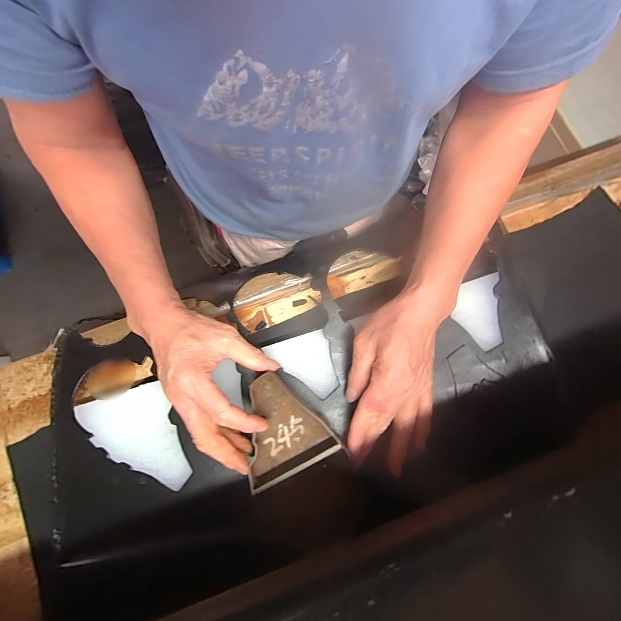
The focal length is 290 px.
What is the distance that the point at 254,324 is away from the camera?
36.2 centimetres

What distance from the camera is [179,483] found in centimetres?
29.8

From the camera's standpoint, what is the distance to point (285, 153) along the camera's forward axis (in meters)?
0.23

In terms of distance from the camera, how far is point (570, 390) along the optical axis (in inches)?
12.51

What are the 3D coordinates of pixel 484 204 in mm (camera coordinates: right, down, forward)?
(168, -102, 277)

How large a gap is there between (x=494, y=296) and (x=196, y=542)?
40.3 cm

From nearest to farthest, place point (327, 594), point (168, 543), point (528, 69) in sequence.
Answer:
point (327, 594) → point (528, 69) → point (168, 543)

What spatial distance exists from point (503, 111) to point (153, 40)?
29.1cm

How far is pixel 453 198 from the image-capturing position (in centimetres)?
28.1

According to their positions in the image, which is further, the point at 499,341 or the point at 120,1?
the point at 499,341

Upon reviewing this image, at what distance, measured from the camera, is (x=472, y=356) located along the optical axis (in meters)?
0.32

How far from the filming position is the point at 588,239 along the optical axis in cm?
38.0

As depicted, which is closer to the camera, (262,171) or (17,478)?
(262,171)

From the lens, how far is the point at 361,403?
0.27 m

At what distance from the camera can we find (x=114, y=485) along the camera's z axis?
29.4 centimetres

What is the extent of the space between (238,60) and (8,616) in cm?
55.1

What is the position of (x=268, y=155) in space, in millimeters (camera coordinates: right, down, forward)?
(-34, -125, 233)

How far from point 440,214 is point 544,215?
212 millimetres

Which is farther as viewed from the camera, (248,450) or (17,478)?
(17,478)

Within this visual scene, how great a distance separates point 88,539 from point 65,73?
1.303 feet

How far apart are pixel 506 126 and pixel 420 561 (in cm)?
37.3

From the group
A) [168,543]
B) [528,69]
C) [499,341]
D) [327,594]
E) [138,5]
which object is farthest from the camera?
[499,341]

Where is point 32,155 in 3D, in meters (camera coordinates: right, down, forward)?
(-0.266, -0.148, 0.276)
